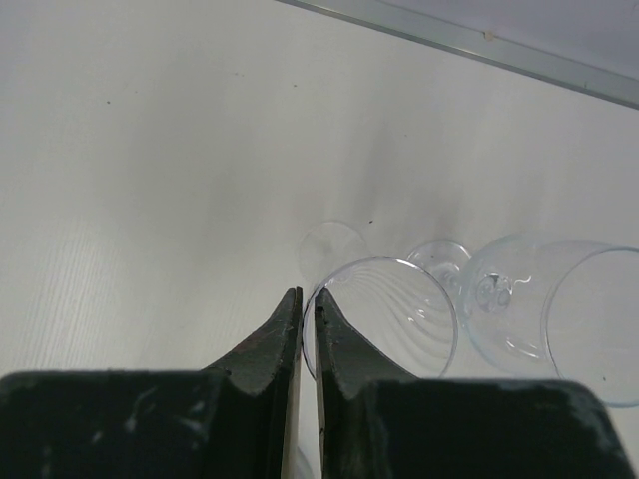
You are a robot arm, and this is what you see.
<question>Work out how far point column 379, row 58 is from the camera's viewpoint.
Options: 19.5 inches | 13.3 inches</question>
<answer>13.3 inches</answer>
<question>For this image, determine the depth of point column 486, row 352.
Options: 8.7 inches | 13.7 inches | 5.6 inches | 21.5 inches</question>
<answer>13.7 inches</answer>
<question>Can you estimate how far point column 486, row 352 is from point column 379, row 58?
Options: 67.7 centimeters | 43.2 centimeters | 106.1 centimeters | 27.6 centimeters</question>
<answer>27.6 centimeters</answer>
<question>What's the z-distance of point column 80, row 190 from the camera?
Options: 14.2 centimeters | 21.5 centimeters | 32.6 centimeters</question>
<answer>32.6 centimeters</answer>
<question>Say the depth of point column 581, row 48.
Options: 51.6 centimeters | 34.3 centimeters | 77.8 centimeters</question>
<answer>34.3 centimeters</answer>
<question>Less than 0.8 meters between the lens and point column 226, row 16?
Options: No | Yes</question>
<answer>Yes</answer>
